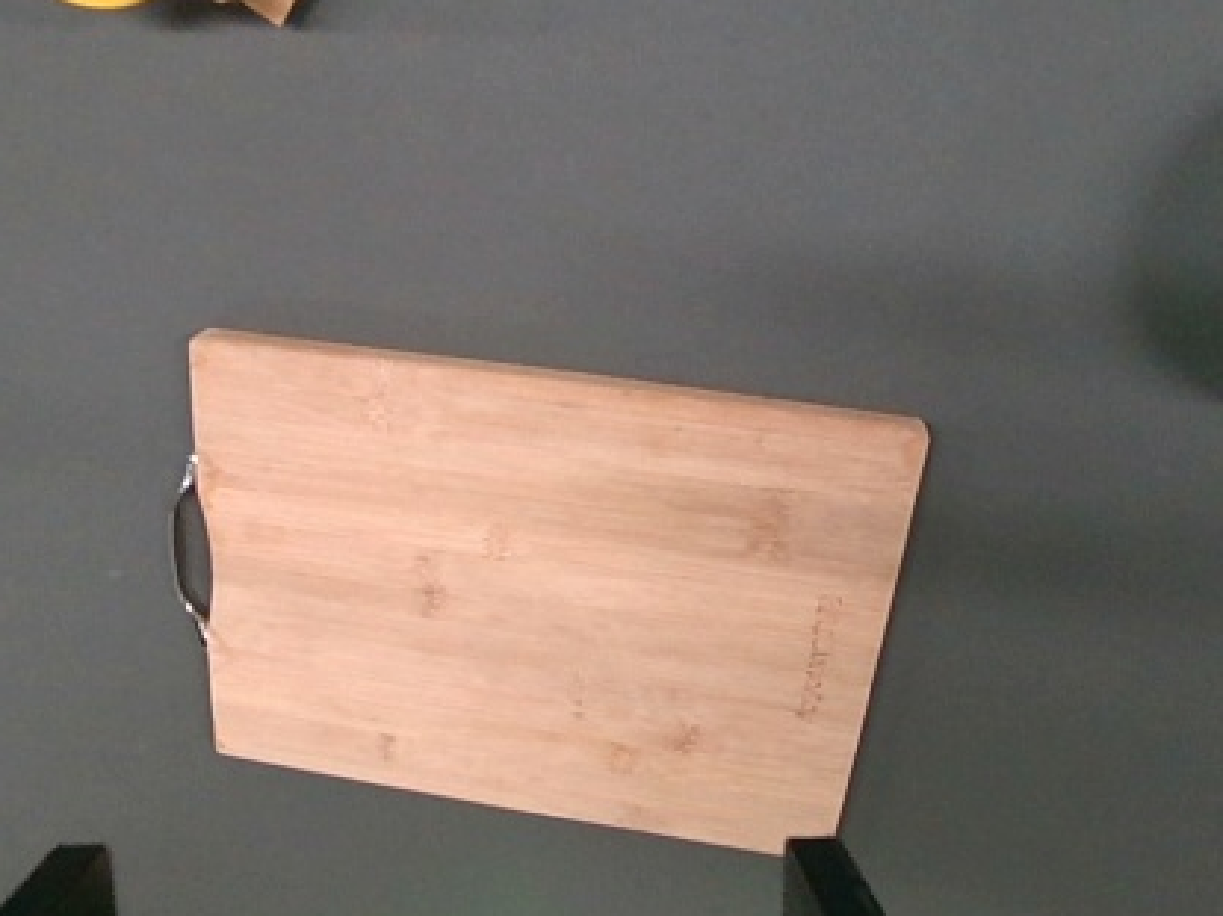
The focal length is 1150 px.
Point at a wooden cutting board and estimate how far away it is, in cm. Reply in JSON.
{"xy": [565, 595], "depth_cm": 54.1}
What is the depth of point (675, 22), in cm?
44.5
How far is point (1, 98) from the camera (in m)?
0.507
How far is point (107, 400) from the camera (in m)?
0.559
